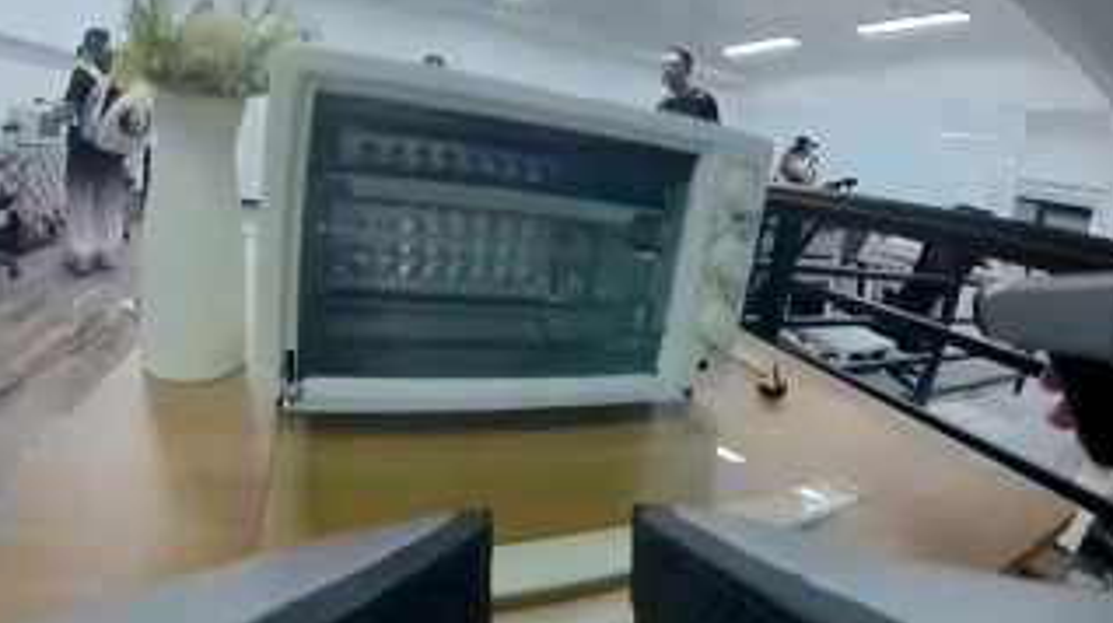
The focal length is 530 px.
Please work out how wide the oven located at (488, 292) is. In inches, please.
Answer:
Looks like 10.1 in.
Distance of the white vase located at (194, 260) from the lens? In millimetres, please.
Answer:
Close to 371 mm.
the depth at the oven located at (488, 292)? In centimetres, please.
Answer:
43.5 cm or so.
